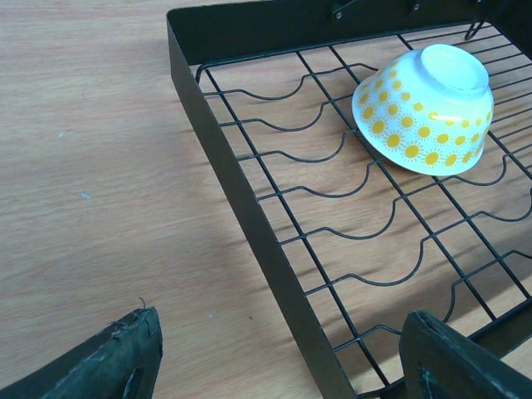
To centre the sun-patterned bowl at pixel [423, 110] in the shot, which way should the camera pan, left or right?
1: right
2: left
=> 1
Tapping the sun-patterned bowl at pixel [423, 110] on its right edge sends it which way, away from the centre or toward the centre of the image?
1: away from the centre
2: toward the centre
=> 2
